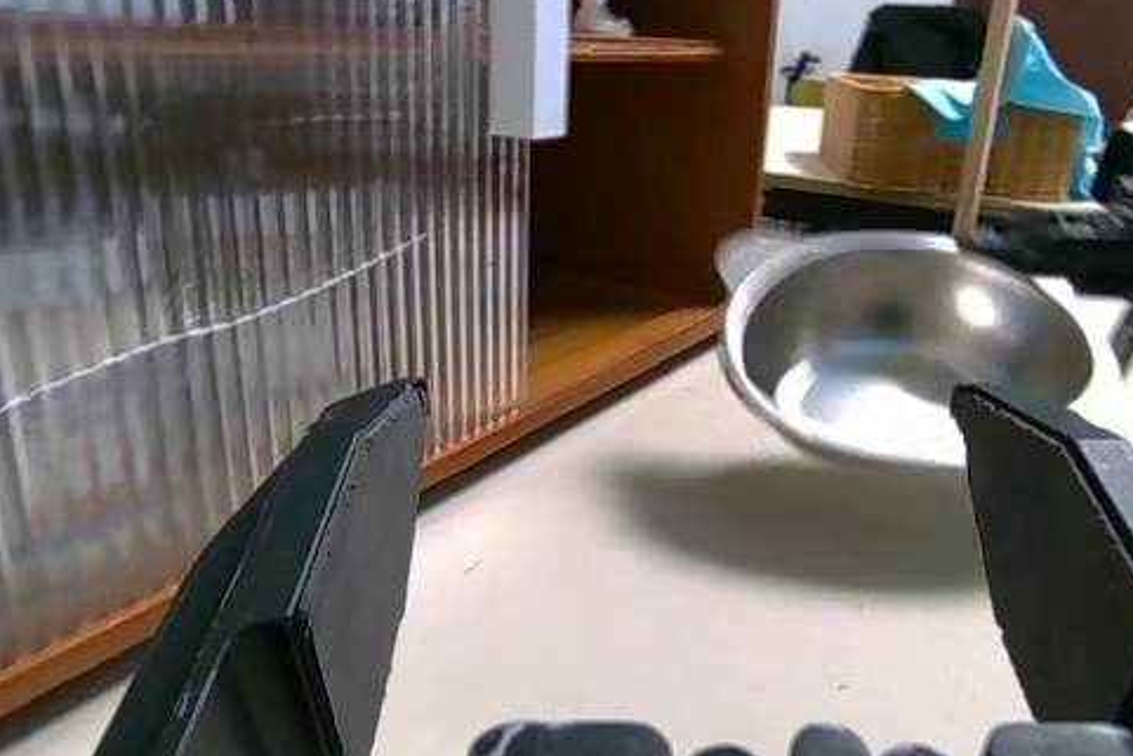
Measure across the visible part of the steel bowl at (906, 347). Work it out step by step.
True size ≈ 13.8 cm
Opposite edges: (721, 347), (1089, 347)
Size in the image = 1089 − 721 = 368 px
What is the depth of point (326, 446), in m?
0.085
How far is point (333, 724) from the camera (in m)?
0.073
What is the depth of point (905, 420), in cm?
35.3
